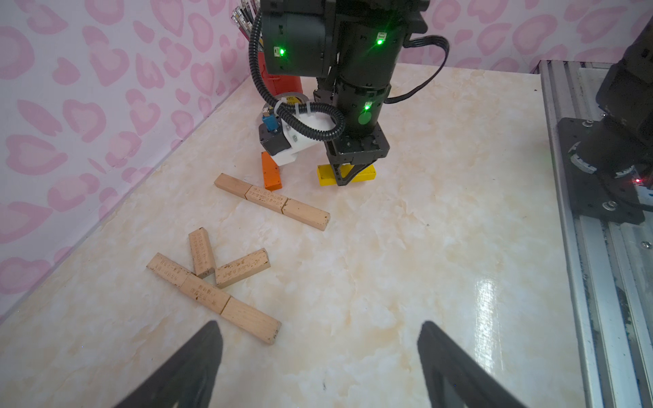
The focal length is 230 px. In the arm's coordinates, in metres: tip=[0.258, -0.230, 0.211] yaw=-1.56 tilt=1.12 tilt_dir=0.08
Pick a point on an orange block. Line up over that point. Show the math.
Orange block: pixel (271, 171)
Where the gripper would land: (343, 367)
Error right in the image ≈ -0.114 m
Error up in the image ≈ 0.277 m
Image right, in the arm's axes = (cos(yaw), sin(yaw)) = (cos(-1.56), sin(-1.56)) = (0.011, -1.000)
Image up, in the arm's axes = (-sin(yaw), cos(yaw)) = (1.000, 0.011)
Move = error right × image right + error up × image up = -0.114 × (0.011, -1.000) + 0.277 × (1.000, 0.011) = (0.276, 0.117) m
Target = tip + move = (0.258, -0.230) + (0.276, 0.117) = (0.534, -0.113) m
Length of the move = √(0.276² + 0.117²) = 0.300 m
Already lined up (within 0.02 m)? 0.300 ≥ 0.02, so no
